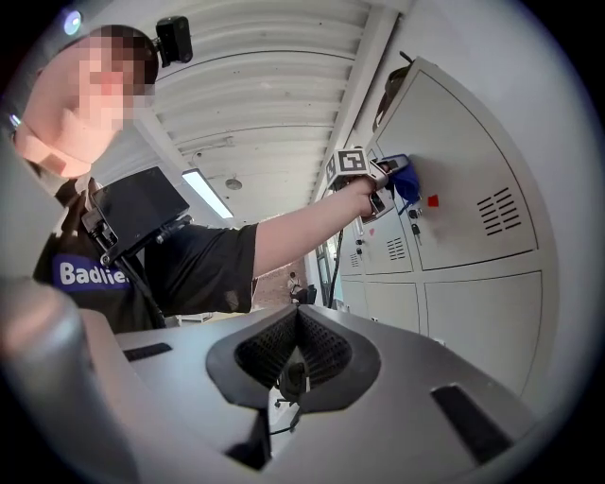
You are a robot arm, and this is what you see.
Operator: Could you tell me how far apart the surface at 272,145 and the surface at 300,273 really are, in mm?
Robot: 3115
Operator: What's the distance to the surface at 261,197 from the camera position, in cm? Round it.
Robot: 245
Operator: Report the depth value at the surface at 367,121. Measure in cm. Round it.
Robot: 95
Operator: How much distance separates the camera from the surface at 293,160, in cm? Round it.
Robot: 175
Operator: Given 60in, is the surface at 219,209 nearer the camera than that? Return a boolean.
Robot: False
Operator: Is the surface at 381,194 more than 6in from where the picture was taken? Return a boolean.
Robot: True
